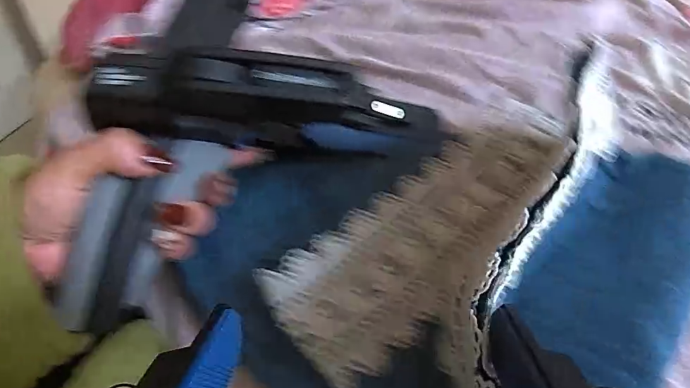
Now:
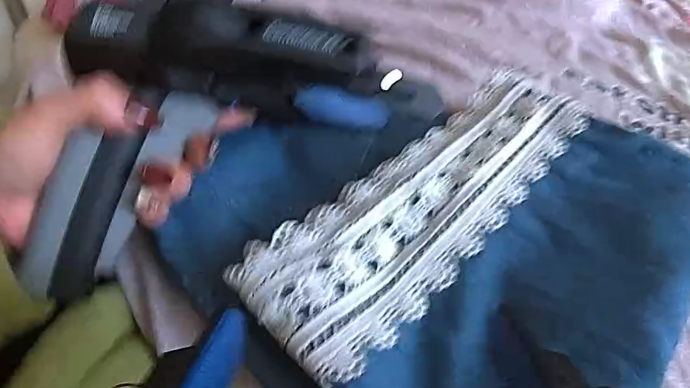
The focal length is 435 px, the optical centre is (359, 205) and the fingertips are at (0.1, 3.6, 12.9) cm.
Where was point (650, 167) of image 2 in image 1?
[654, 181]
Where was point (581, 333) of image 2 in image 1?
[586, 346]
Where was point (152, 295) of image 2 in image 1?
[181, 326]
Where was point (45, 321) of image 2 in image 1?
[82, 353]
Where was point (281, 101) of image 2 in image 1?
[292, 138]
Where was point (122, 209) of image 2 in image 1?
[145, 247]
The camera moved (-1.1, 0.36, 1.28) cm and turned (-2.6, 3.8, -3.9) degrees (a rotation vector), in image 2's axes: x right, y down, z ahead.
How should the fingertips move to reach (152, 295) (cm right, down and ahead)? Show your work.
Same point in image 1: (181, 326)
Lens distortion: too large to triangulate
Depth: about 20.9 cm
Right of the camera: about -11.0 cm
Down from the camera: about 4.8 cm
From the fingertips = (right, down, depth) - fingertips = (-11.0, 4.8, 20.9) - (0.1, 3.6, 12.9) = (-11.1, 1.2, 8.0) cm
Is that point where the fingertips would close? no
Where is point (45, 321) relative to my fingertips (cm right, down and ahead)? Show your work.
Same point in image 1: (82, 353)
Lens distortion: too large to triangulate
Depth: about 17.0 cm
Right of the camera: about -15.7 cm
Down from the camera: about 5.8 cm
From the fingertips = (right, down, depth) - fingertips = (-15.7, 5.8, 17.0) - (0.1, 3.6, 12.9) = (-15.8, 2.2, 4.1) cm
Is that point where the fingertips would close? no
